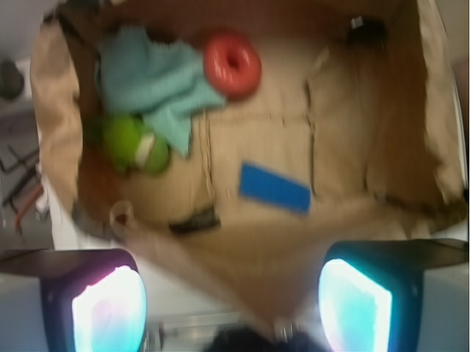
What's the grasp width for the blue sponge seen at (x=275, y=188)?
That'd be about 3.1 cm.

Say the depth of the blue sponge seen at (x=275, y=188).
It's roughly 23.5 cm from the lens.

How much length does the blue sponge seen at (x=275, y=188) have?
It's 7.2 cm long.

